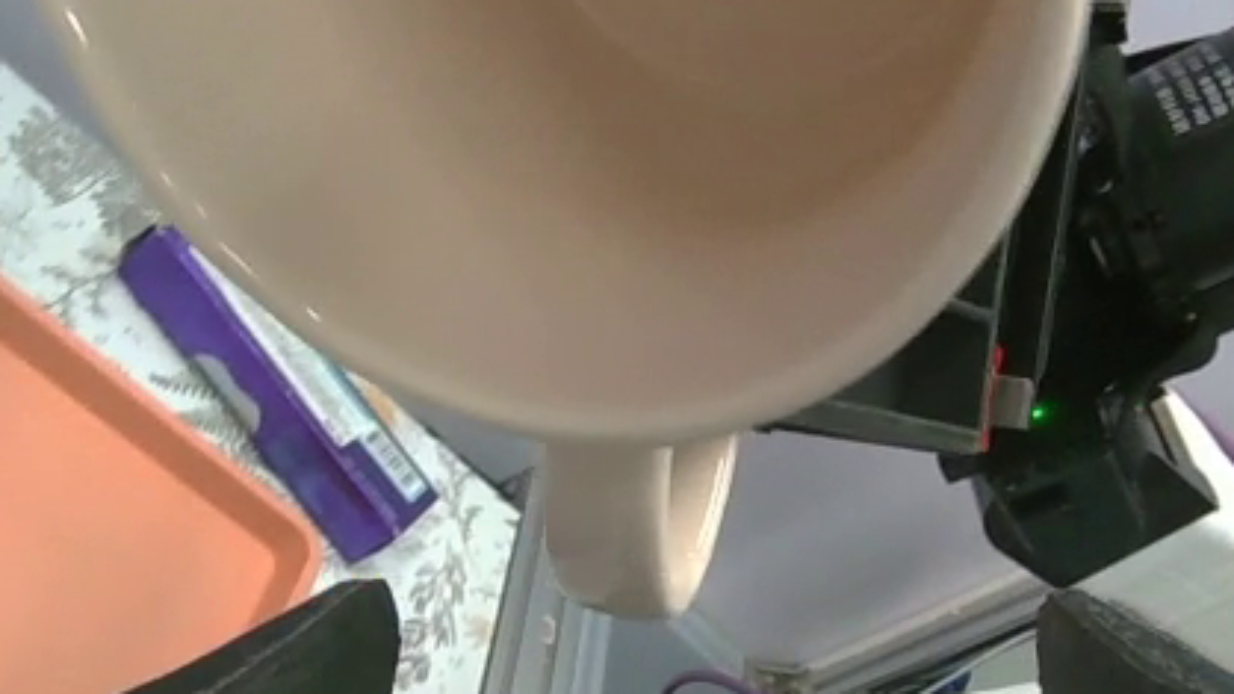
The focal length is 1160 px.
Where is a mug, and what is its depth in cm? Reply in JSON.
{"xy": [606, 87], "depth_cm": 14.5}
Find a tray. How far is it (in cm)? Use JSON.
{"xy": [28, 544], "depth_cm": 44.7}
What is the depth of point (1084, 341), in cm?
30.9
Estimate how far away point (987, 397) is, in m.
0.205
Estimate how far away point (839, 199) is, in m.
0.125
